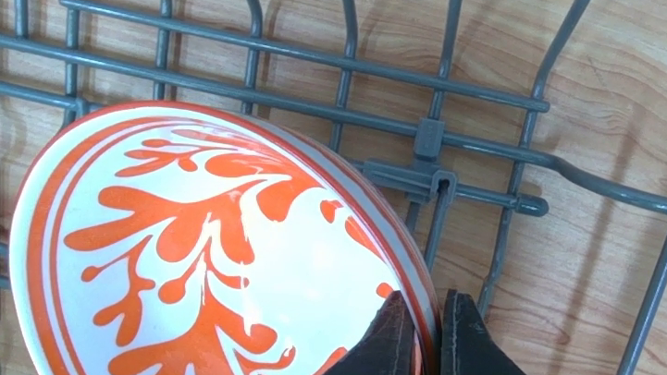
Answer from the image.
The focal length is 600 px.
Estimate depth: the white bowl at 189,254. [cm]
About 16.8 cm from the camera.
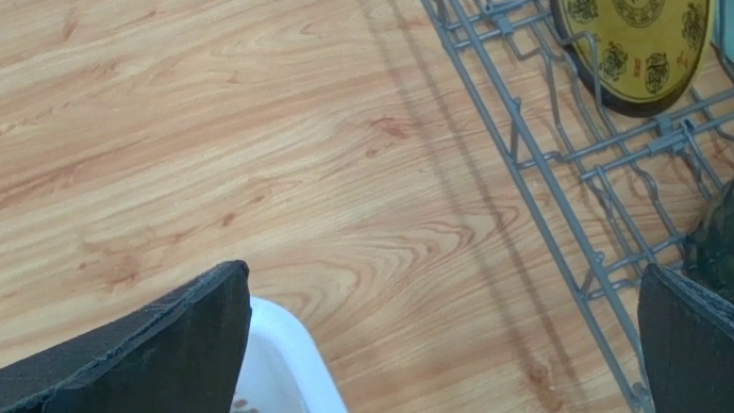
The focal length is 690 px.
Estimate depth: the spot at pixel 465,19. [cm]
About 44.7 cm from the camera.
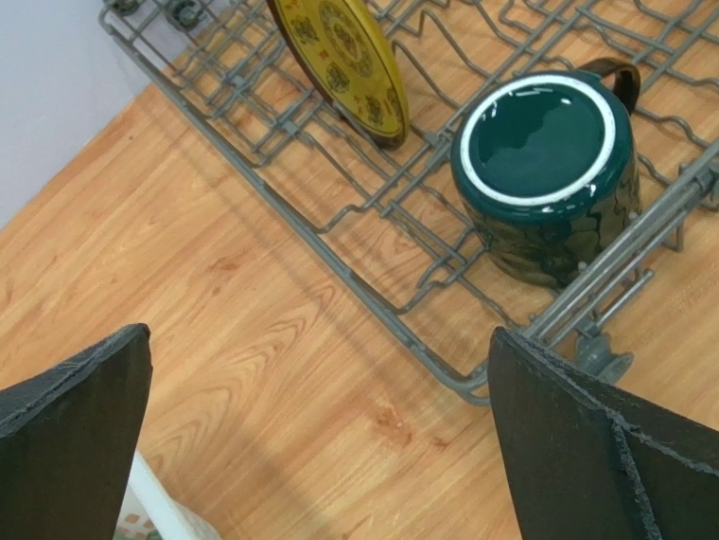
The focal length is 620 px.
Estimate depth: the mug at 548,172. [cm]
About 28.3 cm from the camera.
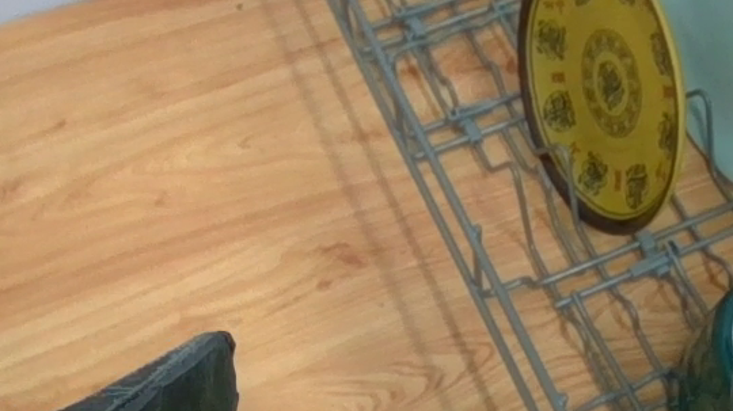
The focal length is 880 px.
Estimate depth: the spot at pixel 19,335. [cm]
About 49.4 cm from the camera.
